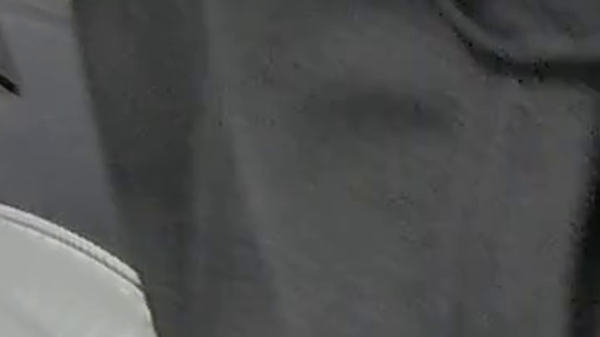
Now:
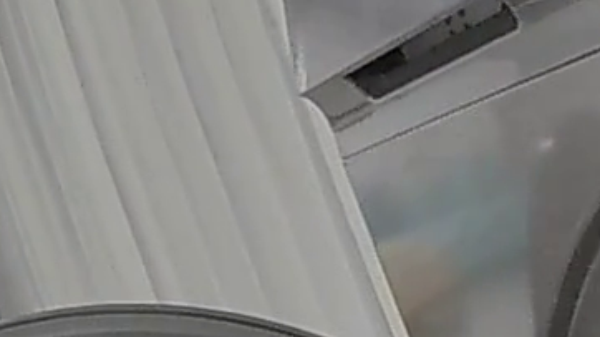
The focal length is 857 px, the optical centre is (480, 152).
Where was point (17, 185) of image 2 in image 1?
out of view
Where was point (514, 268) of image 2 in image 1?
out of view
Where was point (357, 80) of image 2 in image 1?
out of view
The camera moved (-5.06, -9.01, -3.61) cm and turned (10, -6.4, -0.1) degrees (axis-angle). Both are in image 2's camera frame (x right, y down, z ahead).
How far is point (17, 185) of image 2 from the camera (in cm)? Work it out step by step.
Same point in image 1: out of view, so can't triangulate
Estimated depth: about 260.2 cm
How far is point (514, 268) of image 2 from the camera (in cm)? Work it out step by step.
Same point in image 1: out of view, so can't triangulate
Estimated depth: about 39.5 cm
